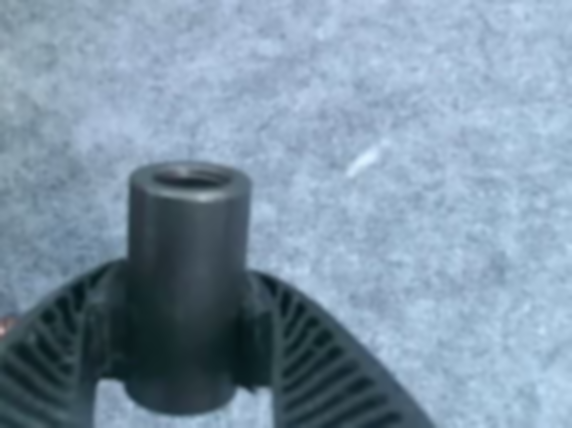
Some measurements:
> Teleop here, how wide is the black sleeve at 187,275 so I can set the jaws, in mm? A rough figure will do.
18 mm.
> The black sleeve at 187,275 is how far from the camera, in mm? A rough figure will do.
107 mm.
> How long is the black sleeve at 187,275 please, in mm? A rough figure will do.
38 mm.
